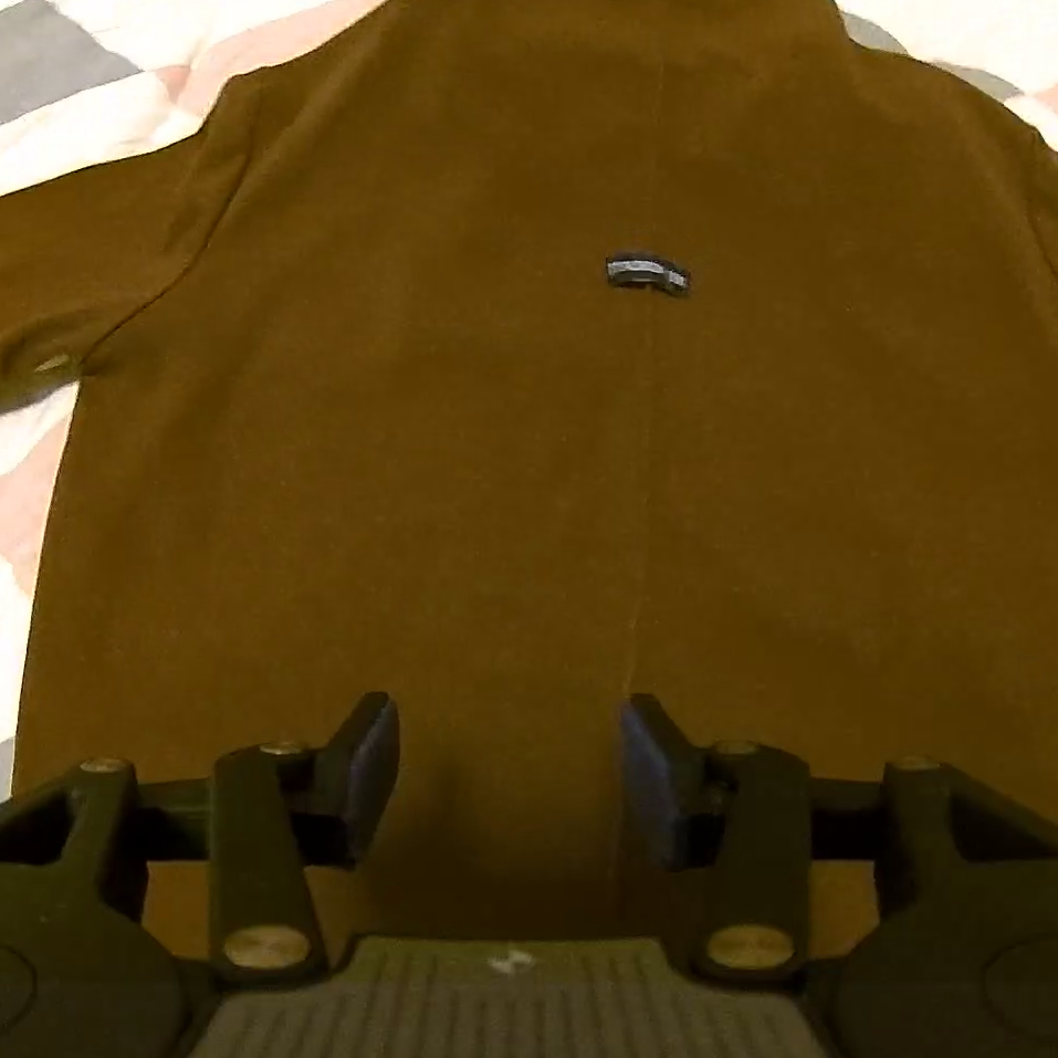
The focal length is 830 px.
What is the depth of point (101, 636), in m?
0.261
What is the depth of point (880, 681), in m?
0.235
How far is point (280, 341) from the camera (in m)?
0.290
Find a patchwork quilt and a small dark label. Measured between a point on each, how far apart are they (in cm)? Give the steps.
Patchwork quilt: pixel (7, 72), depth ~ 36.9 cm
Small dark label: pixel (647, 271), depth ~ 28.5 cm
Offset across the image ~ 38.9 cm
Depth offset = 36.9 - 28.5 = 8.4 cm
Straight-line distance = sqrt(offset across the image**2 + depth offset**2) = sqrt(38.9**2 + 8.4**2) = 39.8 cm
